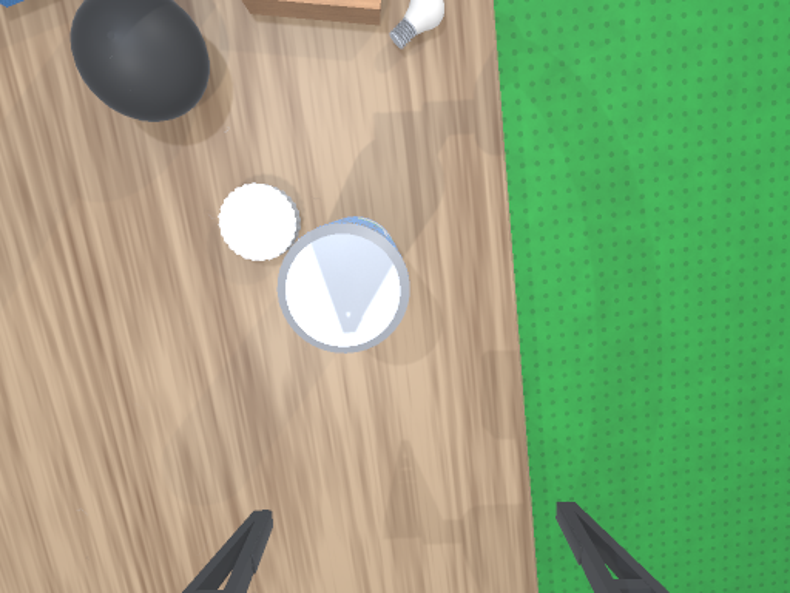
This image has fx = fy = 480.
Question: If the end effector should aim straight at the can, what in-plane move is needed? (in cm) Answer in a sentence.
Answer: The offset is 2.5 cm to the left and 4.1 cm up.

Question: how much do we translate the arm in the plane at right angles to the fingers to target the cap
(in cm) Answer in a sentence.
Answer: I'd say 8.9 cm to the left and 6.0 cm up.

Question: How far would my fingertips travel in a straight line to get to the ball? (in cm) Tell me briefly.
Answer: 24.3 cm in a straight line.

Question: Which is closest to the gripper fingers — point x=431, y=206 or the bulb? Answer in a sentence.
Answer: My pick is point x=431, y=206.

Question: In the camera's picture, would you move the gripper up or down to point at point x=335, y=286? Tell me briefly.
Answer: Up, toward point x=335, y=286.

